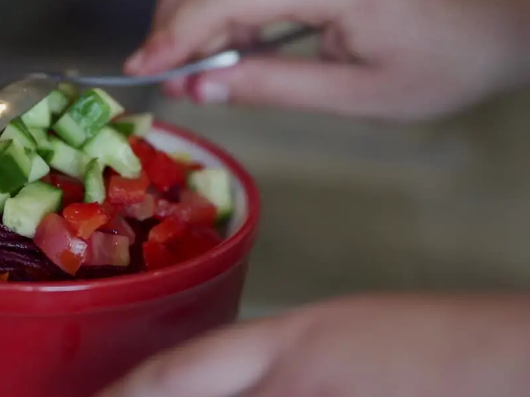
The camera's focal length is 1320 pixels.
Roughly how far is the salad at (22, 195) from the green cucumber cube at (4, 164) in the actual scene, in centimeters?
1.1cm
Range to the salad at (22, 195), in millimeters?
413mm
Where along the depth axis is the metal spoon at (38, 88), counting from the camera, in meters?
0.455m
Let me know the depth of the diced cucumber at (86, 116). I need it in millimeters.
442mm
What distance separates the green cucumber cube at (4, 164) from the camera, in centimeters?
41.2cm
